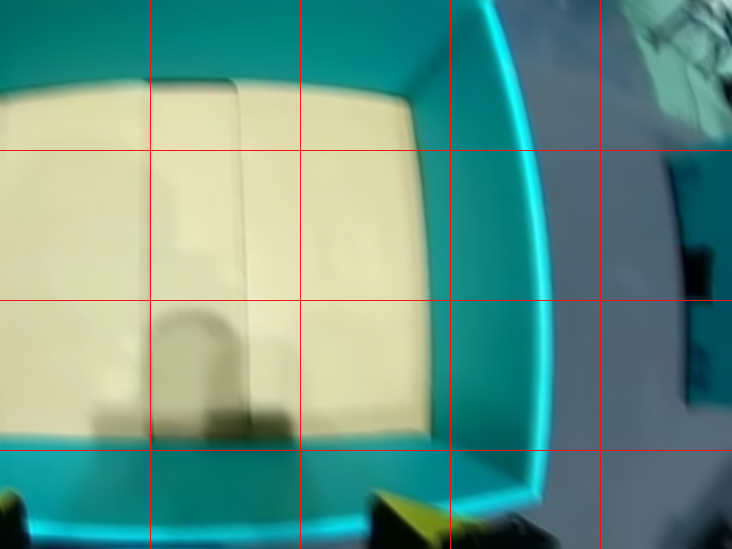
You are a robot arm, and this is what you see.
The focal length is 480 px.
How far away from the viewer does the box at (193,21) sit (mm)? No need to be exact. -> 256
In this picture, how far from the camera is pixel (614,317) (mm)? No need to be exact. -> 454
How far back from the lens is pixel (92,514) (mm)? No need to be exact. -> 170
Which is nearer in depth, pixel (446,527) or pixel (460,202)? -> pixel (446,527)
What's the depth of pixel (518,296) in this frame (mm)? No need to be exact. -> 265
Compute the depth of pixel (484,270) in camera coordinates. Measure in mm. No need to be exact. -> 299
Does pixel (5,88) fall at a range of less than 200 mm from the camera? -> Nope.
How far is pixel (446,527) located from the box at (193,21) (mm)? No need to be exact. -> 296
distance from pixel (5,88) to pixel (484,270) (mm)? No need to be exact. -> 366
